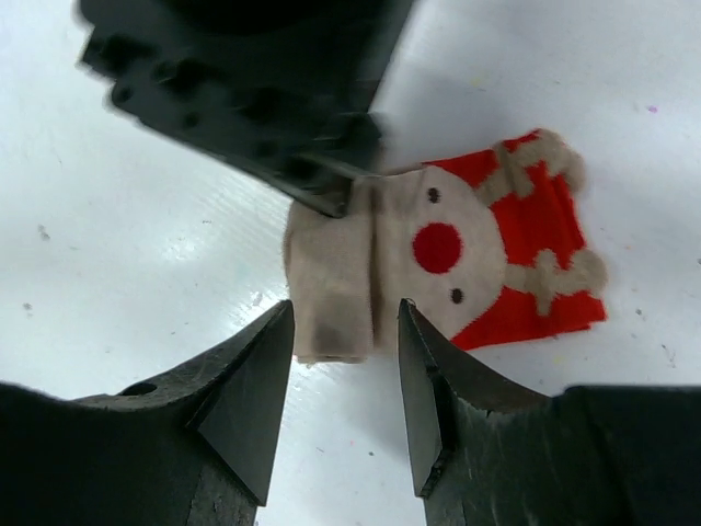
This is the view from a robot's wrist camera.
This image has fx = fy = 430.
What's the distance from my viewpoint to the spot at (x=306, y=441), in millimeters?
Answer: about 198 mm
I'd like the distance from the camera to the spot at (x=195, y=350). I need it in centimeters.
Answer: about 21.0 cm
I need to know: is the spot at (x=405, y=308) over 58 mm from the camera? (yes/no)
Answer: yes
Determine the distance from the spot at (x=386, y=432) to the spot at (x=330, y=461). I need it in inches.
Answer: about 1.2 in
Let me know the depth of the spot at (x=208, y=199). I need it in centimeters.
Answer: about 21.5 cm
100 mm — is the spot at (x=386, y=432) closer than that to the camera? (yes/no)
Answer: no
